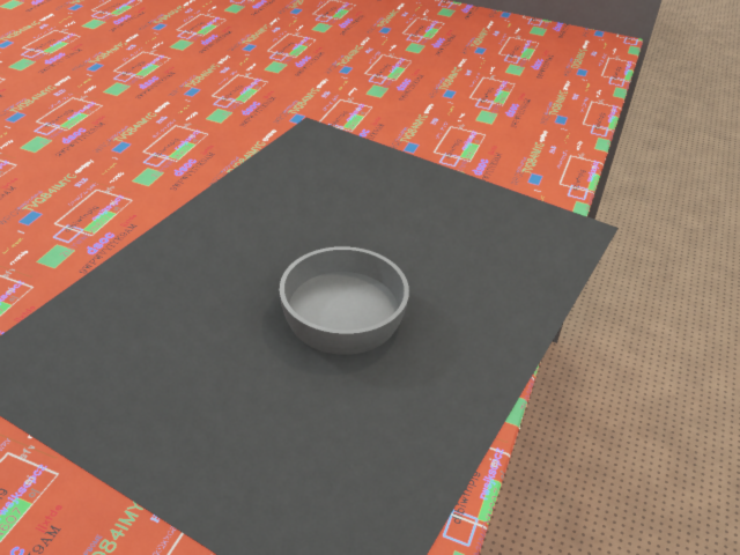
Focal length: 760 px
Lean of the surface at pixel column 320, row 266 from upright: 11 deg
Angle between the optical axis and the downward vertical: 49 deg
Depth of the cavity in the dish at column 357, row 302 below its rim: 2.5 cm
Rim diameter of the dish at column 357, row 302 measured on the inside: 11.0 cm
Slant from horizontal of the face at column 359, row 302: 0 deg
